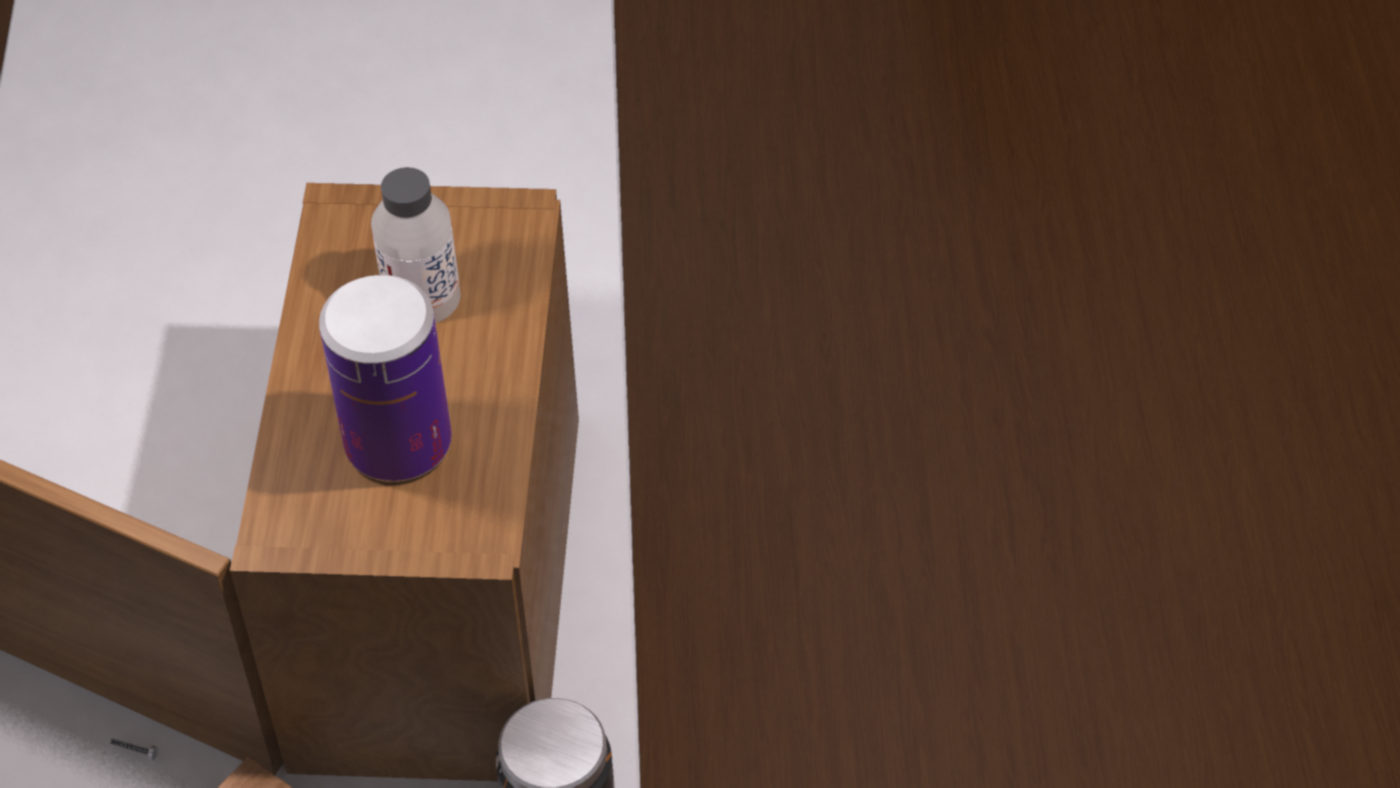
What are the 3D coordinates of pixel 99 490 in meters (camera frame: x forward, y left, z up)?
(1.851, 0.433, -0.070)

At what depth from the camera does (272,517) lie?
1541 millimetres

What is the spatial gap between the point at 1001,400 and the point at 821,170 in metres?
0.429

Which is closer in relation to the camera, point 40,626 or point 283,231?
point 40,626

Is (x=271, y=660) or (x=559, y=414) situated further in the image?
(x=559, y=414)

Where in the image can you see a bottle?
(417, 238)

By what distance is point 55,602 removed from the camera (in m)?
1.658

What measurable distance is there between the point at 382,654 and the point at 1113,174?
6.221 feet

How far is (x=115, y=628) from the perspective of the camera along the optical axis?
1643mm

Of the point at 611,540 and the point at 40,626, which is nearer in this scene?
the point at 40,626

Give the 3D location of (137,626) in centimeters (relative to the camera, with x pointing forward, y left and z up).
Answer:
(162.5, 35.6, -14.7)

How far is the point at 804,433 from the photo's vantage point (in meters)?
3.026

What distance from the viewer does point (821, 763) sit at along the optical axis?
9.021 ft

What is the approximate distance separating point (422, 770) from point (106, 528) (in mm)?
284

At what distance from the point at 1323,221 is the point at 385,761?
1885 millimetres

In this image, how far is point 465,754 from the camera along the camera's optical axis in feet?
5.484

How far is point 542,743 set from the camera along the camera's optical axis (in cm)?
159.0

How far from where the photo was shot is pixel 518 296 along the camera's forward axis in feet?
5.401
